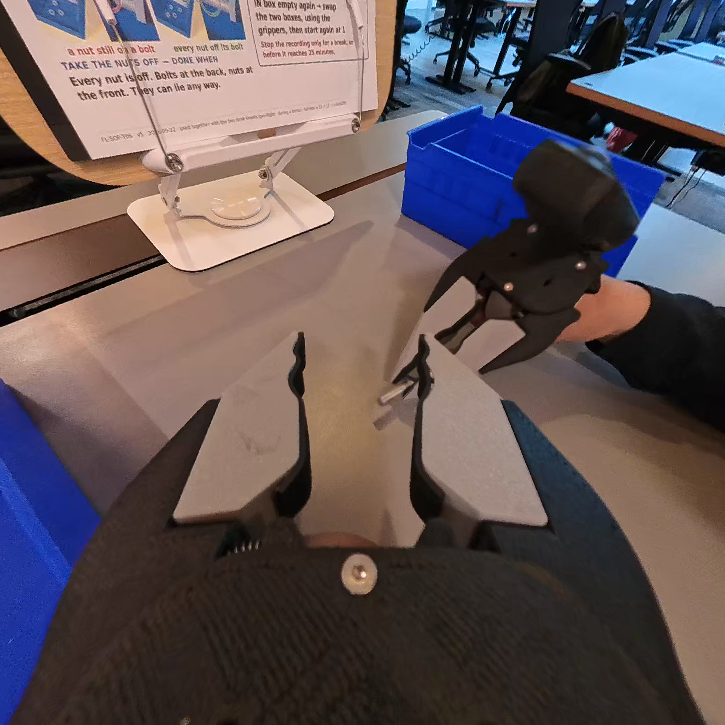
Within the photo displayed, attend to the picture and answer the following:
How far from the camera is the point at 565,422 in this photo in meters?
0.285

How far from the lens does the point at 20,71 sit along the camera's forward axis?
0.172m

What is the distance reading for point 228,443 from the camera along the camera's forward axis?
0.078 metres

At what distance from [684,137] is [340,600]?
6.751 ft

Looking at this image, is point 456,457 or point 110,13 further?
point 110,13

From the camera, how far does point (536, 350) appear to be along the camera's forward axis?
20.5 cm

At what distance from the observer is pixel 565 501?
0.213ft

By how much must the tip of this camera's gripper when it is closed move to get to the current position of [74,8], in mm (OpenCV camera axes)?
(-165, -188, 21)

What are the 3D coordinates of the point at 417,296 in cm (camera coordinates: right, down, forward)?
(6.5, -7.7, 35.9)

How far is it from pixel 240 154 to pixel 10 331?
255mm

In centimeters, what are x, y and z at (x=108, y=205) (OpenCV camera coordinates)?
(-32.2, -19.9, 38.5)

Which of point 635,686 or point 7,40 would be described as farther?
point 7,40

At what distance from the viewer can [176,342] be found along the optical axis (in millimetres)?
283

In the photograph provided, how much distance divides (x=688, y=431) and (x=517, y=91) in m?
2.313

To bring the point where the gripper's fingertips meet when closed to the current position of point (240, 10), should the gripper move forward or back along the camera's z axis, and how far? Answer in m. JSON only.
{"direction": "forward", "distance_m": 0.070}

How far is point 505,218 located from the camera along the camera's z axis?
1.198ft

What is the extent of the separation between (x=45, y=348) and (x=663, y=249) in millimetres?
817

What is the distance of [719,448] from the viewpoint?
0.289m

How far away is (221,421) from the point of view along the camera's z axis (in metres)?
0.084

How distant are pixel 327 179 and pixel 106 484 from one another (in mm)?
490

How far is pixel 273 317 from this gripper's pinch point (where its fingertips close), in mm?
188

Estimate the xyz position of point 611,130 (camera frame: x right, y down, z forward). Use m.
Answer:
(1.757, -1.643, 2.150)

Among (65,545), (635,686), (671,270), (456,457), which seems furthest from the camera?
(671,270)

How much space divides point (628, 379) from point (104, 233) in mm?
584

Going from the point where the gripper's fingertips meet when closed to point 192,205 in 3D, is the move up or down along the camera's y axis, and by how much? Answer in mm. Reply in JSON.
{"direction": "up", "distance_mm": 191}

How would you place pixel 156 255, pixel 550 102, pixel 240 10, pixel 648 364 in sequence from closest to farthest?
pixel 240 10
pixel 648 364
pixel 156 255
pixel 550 102
